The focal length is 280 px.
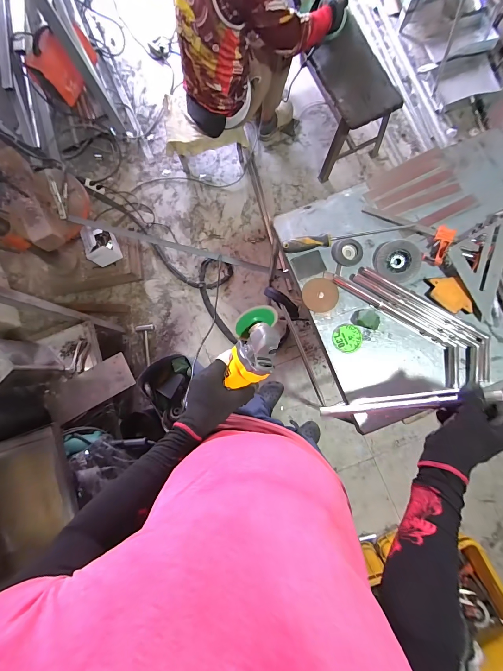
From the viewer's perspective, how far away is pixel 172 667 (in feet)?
0.518

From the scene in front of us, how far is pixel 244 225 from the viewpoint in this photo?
5.510 feet

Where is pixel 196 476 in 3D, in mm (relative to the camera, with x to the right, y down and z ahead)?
(-77, 197, 397)

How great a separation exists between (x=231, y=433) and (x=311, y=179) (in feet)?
5.503

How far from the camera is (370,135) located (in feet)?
5.290

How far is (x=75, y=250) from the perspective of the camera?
156.9 cm

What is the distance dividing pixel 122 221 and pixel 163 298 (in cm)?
57.6

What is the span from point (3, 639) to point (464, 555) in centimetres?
172.8

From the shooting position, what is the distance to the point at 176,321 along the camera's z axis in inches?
63.79

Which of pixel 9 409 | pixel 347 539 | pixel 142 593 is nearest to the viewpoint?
pixel 142 593

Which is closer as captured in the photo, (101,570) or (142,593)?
(142,593)

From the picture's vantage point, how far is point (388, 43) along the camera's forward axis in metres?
1.820

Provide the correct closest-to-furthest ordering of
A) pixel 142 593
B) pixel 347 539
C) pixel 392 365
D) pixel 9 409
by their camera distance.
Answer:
pixel 142 593, pixel 347 539, pixel 392 365, pixel 9 409

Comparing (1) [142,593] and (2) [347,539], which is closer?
(1) [142,593]

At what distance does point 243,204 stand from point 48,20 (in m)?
1.181

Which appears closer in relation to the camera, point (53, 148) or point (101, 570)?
point (101, 570)

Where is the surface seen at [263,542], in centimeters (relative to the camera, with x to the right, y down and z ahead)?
(1.1, 18.9, 25.7)

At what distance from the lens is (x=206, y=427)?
0.517 m

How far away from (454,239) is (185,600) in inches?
31.26

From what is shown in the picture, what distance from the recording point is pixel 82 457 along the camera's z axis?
879 millimetres

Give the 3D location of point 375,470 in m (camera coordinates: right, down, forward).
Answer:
(0.629, 0.683, 1.434)

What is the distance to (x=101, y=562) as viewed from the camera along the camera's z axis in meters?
0.224

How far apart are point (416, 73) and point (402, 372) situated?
211.1 centimetres
